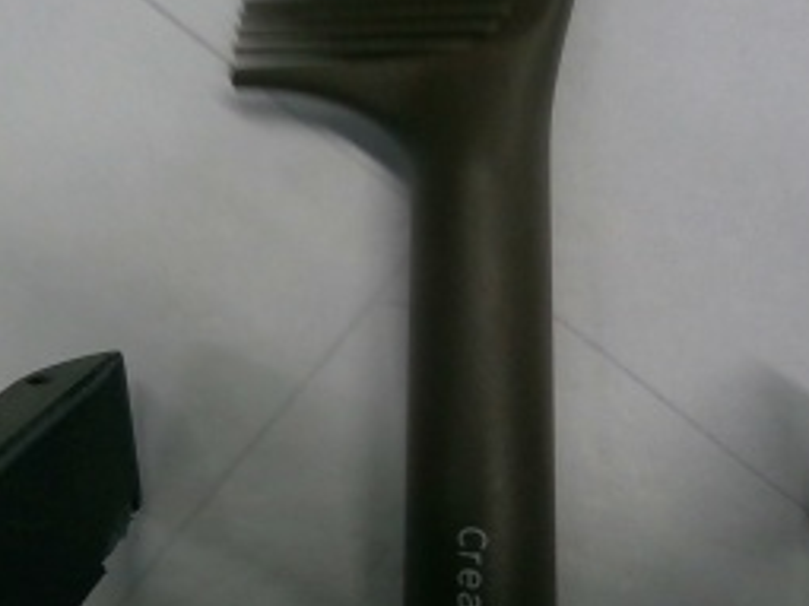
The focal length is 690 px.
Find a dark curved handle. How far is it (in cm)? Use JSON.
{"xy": [480, 588], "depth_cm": 7.4}
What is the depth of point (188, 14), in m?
0.107
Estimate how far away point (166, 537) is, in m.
0.099
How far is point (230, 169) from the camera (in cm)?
10.4
